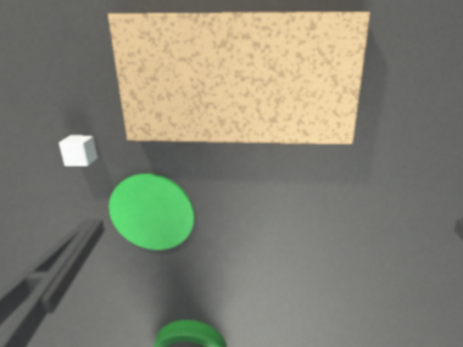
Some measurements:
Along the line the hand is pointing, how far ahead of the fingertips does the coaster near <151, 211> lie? 219 millimeters
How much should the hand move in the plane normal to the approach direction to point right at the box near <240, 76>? left 13 millimeters / up 10 millimeters
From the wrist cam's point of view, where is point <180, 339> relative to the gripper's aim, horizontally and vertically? left 82 millimeters / down 285 millimeters
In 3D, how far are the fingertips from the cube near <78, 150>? 264 millimeters
